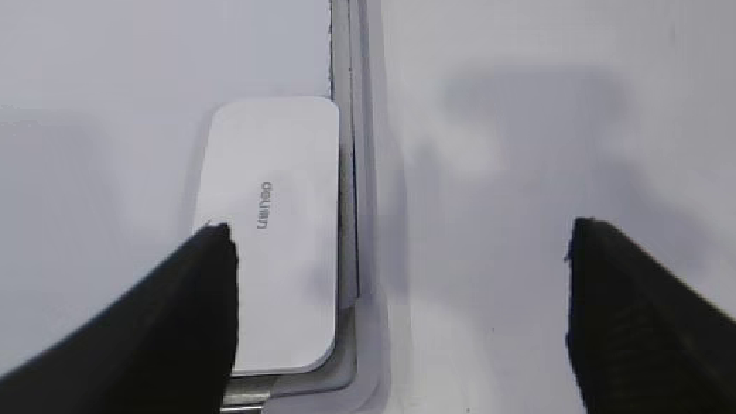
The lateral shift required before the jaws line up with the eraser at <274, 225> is five centimetres left.
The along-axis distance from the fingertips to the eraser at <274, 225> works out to fifteen centimetres.
